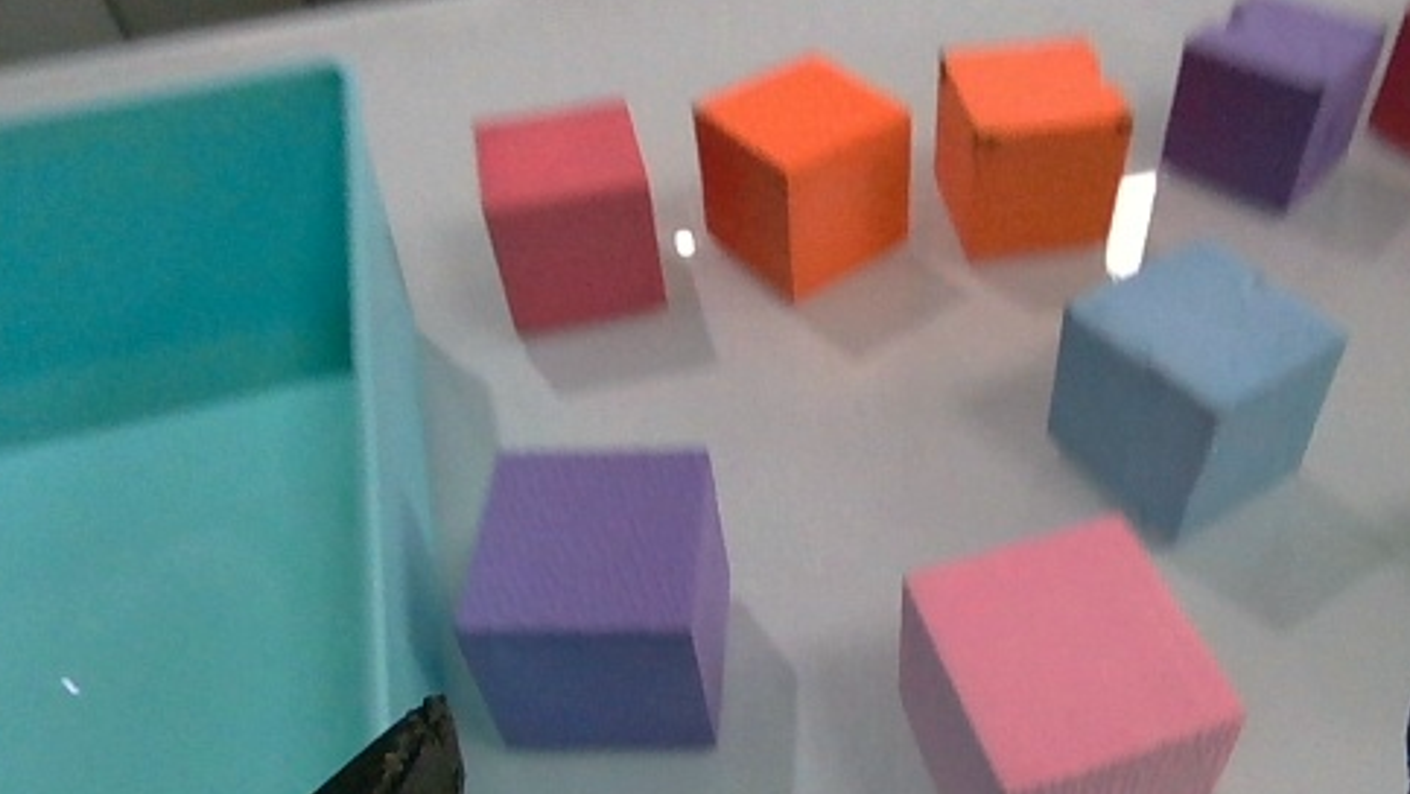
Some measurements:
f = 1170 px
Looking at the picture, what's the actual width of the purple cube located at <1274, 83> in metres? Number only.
0.078

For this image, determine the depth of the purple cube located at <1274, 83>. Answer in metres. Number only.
0.450

